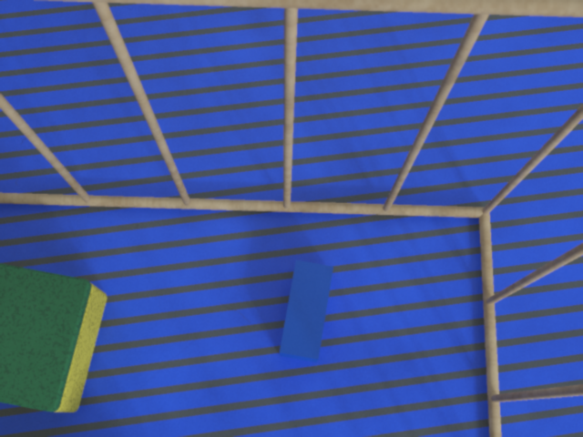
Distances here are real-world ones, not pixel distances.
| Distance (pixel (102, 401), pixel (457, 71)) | 22.5 centimeters |
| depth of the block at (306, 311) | 32.6 centimeters |
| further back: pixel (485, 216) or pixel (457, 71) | pixel (485, 216) |
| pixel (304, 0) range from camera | 17.7 centimeters |
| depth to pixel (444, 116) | 37.4 centimeters |
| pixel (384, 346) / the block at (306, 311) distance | 4.5 centimeters |
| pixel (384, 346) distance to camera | 34.0 centimeters |
